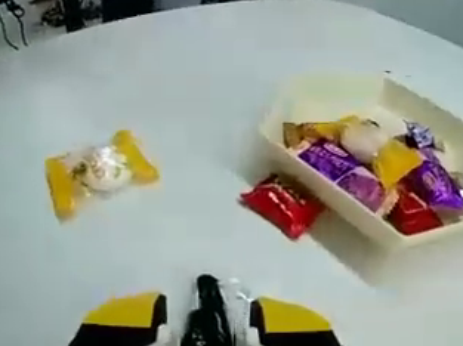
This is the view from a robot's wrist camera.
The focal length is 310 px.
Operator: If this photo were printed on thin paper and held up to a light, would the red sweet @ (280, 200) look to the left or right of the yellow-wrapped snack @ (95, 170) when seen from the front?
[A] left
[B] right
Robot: B
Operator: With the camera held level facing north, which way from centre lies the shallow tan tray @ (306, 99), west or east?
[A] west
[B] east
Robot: B
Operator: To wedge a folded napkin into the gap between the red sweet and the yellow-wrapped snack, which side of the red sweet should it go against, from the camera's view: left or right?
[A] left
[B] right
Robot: A
